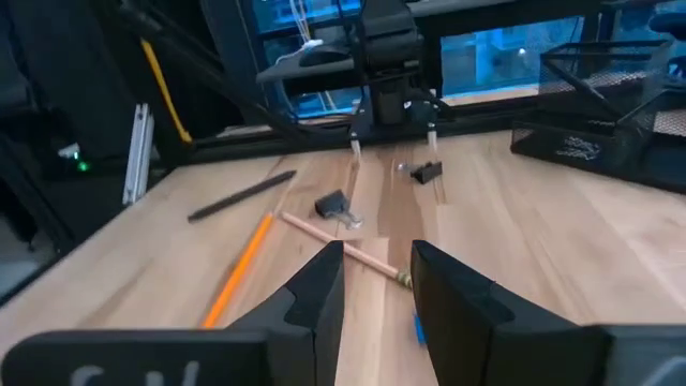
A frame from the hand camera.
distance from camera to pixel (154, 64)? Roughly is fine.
51 cm

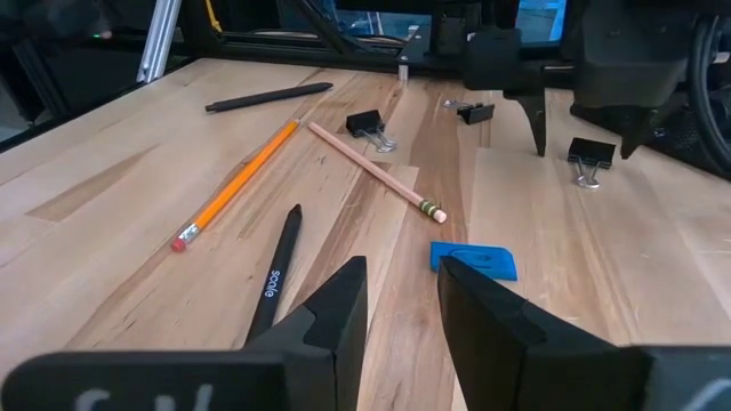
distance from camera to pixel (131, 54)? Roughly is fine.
56 cm

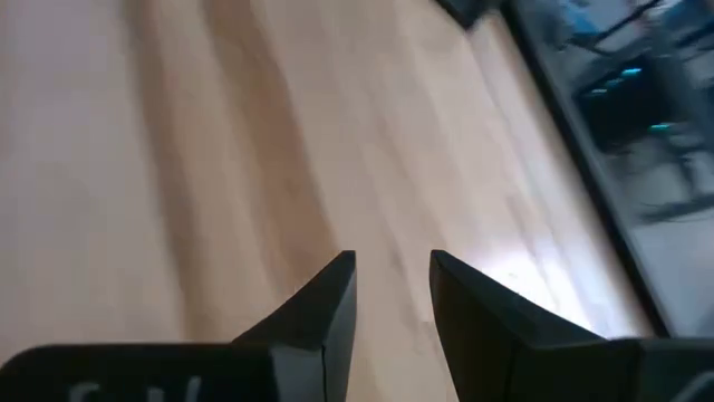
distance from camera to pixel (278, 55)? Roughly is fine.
24 cm

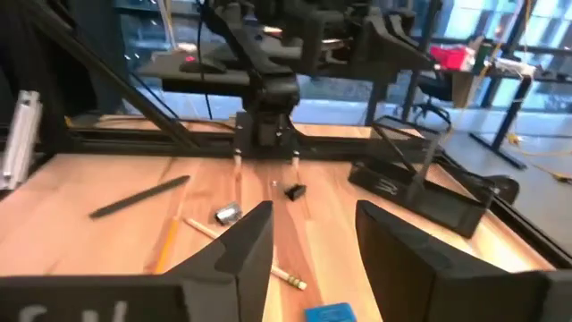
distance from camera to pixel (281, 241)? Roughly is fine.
37 cm

